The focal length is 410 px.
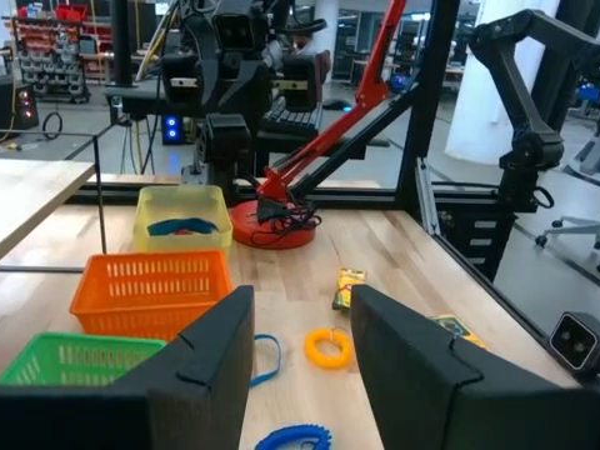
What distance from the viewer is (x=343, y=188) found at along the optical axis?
0.846 metres

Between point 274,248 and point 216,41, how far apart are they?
29.9 centimetres

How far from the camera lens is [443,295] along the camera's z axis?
548 millimetres

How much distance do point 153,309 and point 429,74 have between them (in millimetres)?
610

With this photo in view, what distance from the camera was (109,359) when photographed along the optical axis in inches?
12.83

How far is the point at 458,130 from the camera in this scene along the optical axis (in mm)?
4882

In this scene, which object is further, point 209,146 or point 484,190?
point 484,190

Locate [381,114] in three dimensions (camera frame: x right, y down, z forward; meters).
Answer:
(0.146, -0.200, 0.748)

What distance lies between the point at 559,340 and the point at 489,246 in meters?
0.467

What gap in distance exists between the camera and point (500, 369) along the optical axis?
6.6cm

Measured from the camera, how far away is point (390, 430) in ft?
0.274

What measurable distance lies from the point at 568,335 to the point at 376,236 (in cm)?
31.7

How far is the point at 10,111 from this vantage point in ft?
13.378

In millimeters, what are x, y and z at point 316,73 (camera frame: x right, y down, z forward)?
(18, -176, 474)

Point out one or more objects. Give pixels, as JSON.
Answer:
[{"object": "blue band", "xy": [184, 226]}]

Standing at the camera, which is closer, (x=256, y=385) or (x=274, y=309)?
(x=256, y=385)

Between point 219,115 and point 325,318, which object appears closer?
point 325,318

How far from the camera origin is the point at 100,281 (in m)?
0.442
